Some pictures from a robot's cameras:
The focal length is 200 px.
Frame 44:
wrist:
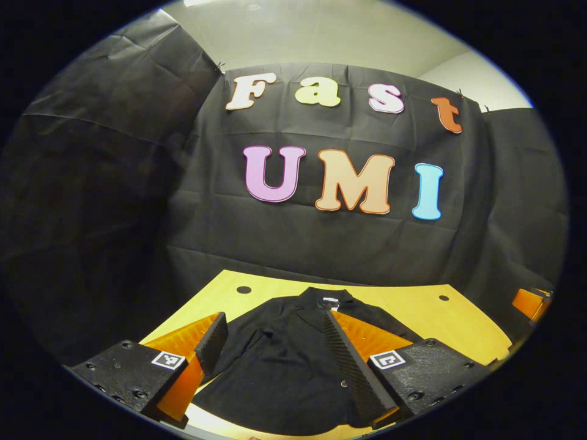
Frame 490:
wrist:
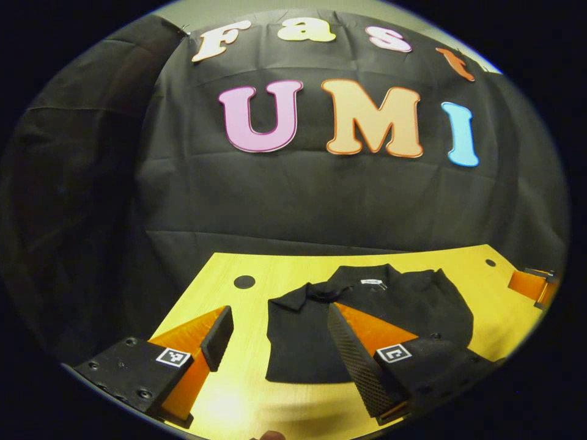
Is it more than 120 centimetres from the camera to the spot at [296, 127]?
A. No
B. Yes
A
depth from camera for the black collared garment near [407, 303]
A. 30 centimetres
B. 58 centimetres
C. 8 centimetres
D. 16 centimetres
A
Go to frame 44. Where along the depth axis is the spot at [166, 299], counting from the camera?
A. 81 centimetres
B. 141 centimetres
A
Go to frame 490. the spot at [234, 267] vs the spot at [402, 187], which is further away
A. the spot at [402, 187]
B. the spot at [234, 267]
A
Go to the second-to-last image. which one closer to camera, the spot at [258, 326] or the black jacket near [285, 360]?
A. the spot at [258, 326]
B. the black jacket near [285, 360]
B
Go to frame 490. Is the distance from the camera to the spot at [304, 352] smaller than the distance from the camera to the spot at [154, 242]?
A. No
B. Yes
B
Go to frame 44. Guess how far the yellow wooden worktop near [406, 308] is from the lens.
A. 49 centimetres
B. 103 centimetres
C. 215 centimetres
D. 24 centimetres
A
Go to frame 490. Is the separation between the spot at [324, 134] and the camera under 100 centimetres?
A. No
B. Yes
B
